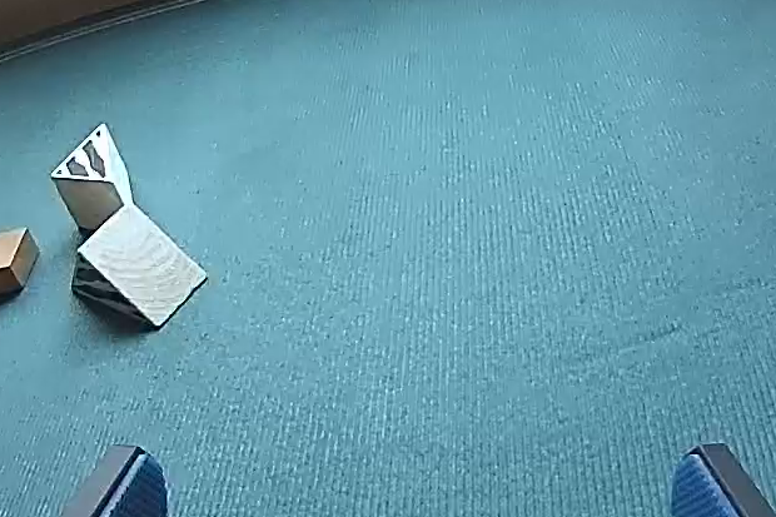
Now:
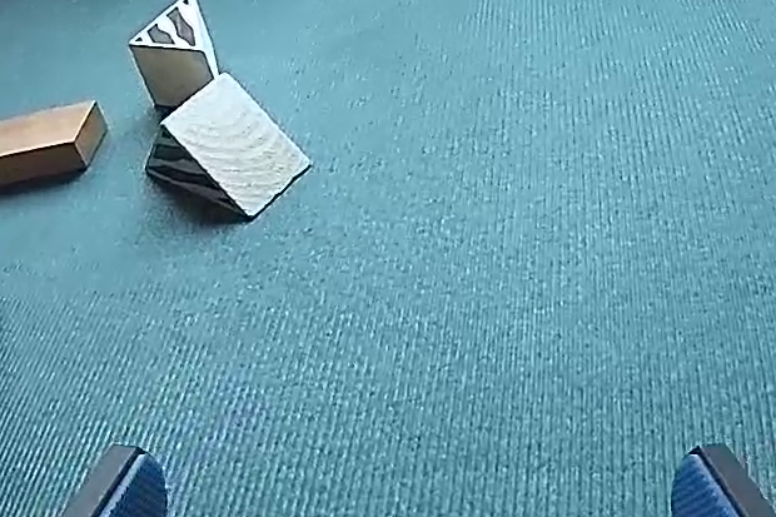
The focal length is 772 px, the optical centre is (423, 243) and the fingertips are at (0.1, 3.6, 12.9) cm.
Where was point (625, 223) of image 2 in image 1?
[467, 310]
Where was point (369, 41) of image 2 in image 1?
[260, 158]
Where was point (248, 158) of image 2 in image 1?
[152, 276]
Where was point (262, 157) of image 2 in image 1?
[164, 274]
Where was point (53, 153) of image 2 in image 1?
out of view
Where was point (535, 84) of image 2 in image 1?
[398, 188]
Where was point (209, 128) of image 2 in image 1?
[119, 252]
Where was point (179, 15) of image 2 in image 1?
[93, 148]
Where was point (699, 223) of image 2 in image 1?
[531, 303]
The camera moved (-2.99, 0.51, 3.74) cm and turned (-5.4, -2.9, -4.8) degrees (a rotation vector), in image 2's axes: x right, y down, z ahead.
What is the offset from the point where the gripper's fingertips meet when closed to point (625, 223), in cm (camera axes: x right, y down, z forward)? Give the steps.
In image 1: (467, 310)
Lens distortion: small
Without the rotation = (467, 310) rotated by (5.4, 2.9, 4.8) degrees = (503, 242)
Parallax in x = 503 - 625 = -122 px
Pixels from centre = 503 - 423 = 80 px
Depth = (focal length * move right - pixels from centre * move ahead) / parallax = (772 * (-2.99) - 80 * 3.74) / (-122) = (-2308.28 - 299.2) / (-122) = -2607.48 / (-122) = 21.4 cm
Right of the camera = (x - centre x) * depth / focal length = (625 - 423) * 21.4 / 772 = 5.6 cm
Down from the camera = (y - centre y) * depth / focal length = (223 - 243) * 21.4 / 772 = -0.6 cm
From the fingertips = (right, down, depth) - fingertips = (5.6, -0.6, 21.4) - (0.1, 3.6, 12.9) = (5.5, -4.2, 8.5) cm
Between the fingers? no
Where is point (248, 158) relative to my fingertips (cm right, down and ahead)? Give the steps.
In image 1: (152, 276)
Lens distortion: too large to triangulate
Depth by eye ~ 23.8 cm
Right of the camera = (x - centre x) * depth / focal length = (248 - 423) * 23.8 / 772 = -5.4 cm
Down from the camera = (y - centre y) * depth / focal length = (158 - 243) * 23.8 / 772 = -2.6 cm
From the fingertips = (right, down, depth) - fingertips = (-5.4, -2.6, 23.8) - (0.1, 3.6, 12.9) = (-5.5, -6.2, 10.9) cm
Between the fingers? no
